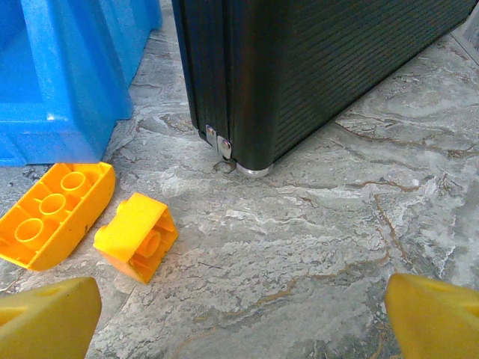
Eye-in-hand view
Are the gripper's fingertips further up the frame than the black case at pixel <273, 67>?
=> No.
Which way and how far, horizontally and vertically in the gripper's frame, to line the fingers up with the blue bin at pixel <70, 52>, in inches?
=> 3.4 inches to the left, 2.7 inches up.
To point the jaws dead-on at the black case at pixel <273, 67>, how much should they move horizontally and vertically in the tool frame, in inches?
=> 0.5 inches to the right, 2.5 inches up.
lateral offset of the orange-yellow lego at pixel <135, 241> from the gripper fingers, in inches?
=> 1.8 inches to the left.
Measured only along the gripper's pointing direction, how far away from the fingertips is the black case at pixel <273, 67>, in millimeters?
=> Approximately 60 millimeters.
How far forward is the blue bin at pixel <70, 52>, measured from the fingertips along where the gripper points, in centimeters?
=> Approximately 8.9 centimeters.
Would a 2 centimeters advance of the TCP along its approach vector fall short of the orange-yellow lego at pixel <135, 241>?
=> Yes.
